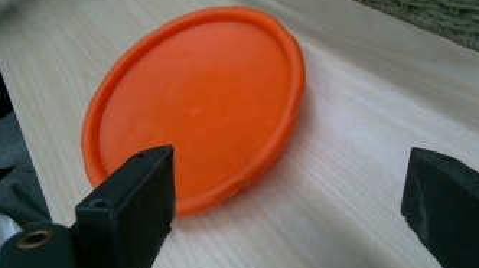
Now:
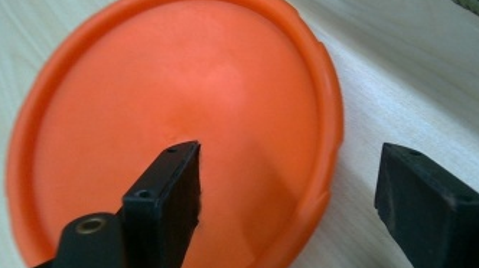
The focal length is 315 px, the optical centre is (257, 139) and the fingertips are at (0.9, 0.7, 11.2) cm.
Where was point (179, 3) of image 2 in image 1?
[201, 26]
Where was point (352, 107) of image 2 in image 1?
[318, 78]
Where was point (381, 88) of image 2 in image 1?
[337, 66]
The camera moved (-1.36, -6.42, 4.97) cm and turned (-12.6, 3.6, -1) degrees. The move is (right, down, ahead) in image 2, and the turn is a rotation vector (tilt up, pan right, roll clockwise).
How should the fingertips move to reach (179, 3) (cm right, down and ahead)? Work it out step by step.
Match in image 1: (201, 26)
Lens distortion: small
Corrected for the turn = (201, 26) rotated by (12.6, -3.6, 1) degrees = (175, -64)
Parallax in y = -64 - 3 = -67 px
Pixels from centre = -64 - 139 = -203 px
Depth = (focal length * move down - pixels from centre * move ahead) / parallax = (315 * (-6.42) - (-203) * 4.97) / (-67) = (-2022.3 - (-1008.91)) / (-67) = -1013.39 / (-67) = 15.1 cm
Right of the camera = (x - centre x) * depth / focal length = (179 - 257) * 15.1 / 315 = -3.7 cm
Down from the camera = (y - centre y) * depth / focal length = (3 - 139) * 15.1 / 315 = -6.5 cm
From the fingertips = (right, down, depth) - fingertips = (-3.7, -6.5, 15.1) - (0.9, 0.7, 11.2) = (-4.6, -7.2, 3.9) cm
Between the fingers? no
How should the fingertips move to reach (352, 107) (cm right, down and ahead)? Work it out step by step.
Match in image 1: (318, 78)
Lens distortion: small
Corrected for the turn = (318, 78) rotated by (12.6, -3.6, 1) degrees = (303, 4)
Parallax in y = 4 - 107 = -103 px
Pixels from centre = 4 - 139 = -135 px
Depth = (focal length * move down - pixels from centre * move ahead) / parallax = (315 * (-6.42) - (-135) * 4.97) / (-103) = (-2022.3 - (-670.95)) / (-103) = -1351.35 / (-103) = 13.1 cm
Right of the camera = (x - centre x) * depth / focal length = (352 - 257) * 13.1 / 315 = 4.0 cm
Down from the camera = (y - centre y) * depth / focal length = (107 - 139) * 13.1 / 315 = -1.3 cm
From the fingertips = (right, down, depth) - fingertips = (4.0, -1.3, 13.1) - (0.9, 0.7, 11.2) = (3.1, -2.0, 1.9) cm
Between the fingers? no
